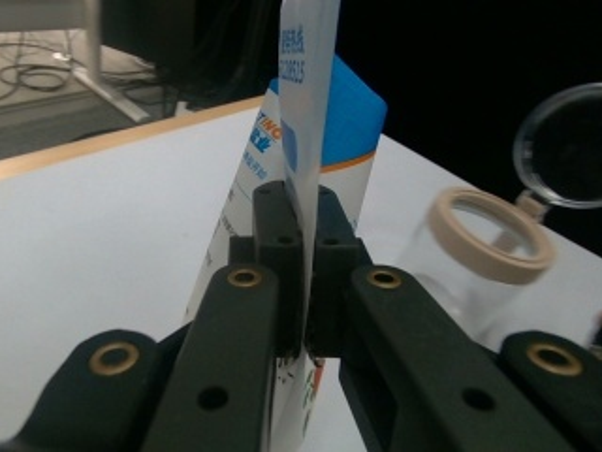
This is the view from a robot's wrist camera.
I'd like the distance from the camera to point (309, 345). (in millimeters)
About 92 millimeters
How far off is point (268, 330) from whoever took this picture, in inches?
About 2.5 inches
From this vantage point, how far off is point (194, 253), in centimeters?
About 30.4 centimeters
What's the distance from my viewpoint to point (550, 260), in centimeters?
About 26.3 centimeters
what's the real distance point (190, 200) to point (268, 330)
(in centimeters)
About 30.3 centimeters
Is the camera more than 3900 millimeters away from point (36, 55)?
No
